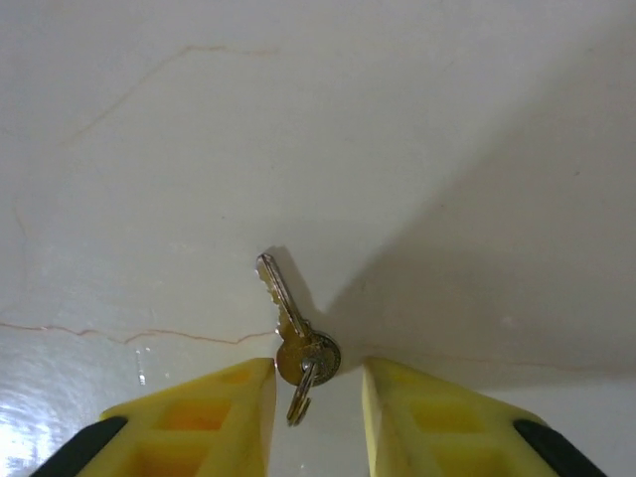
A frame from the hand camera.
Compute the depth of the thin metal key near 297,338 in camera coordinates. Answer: Approx. 9.3 centimeters
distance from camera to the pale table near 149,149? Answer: Approx. 8.7 centimeters
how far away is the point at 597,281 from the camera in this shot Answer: Approx. 7.8 centimeters
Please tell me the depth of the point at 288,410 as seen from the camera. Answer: Approx. 9.9 centimeters
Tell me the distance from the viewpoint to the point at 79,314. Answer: Approx. 10.3 centimeters
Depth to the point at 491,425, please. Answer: Approx. 6.3 centimeters
